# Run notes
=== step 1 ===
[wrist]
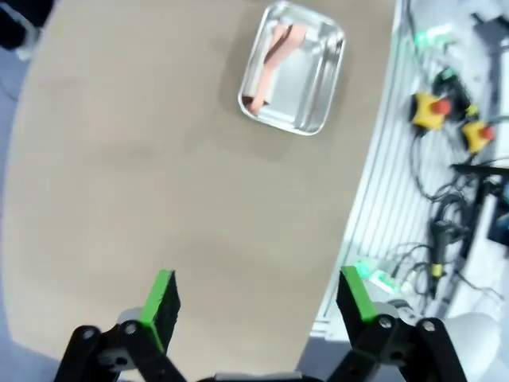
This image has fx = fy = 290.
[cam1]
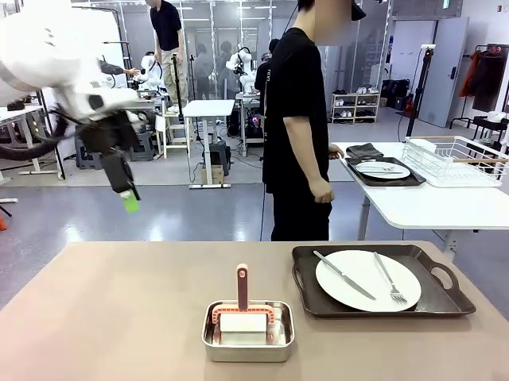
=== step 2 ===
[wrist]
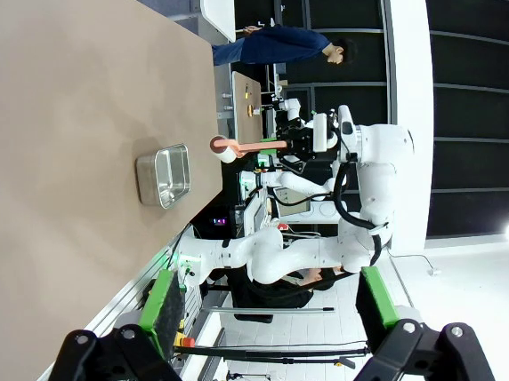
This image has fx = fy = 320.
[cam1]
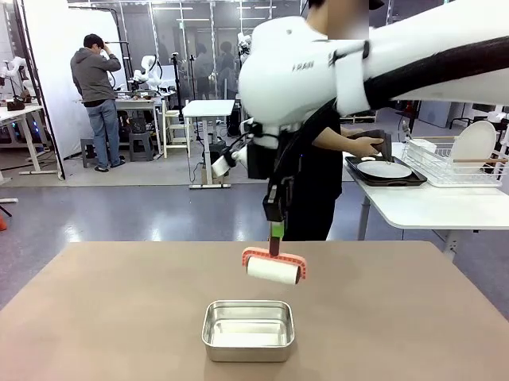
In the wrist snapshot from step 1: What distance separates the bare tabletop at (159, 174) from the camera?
That's 40.8 cm.
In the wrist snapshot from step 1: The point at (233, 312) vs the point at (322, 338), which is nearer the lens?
The point at (233, 312) is closer.
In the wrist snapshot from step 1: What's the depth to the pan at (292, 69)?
Somewhere near 42.2 cm.
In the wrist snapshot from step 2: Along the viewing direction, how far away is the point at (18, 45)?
31.5 cm or so.
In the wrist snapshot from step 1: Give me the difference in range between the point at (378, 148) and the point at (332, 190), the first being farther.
The point at (378, 148) is farther by 17.0 cm.
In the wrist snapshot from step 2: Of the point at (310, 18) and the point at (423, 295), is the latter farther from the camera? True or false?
false
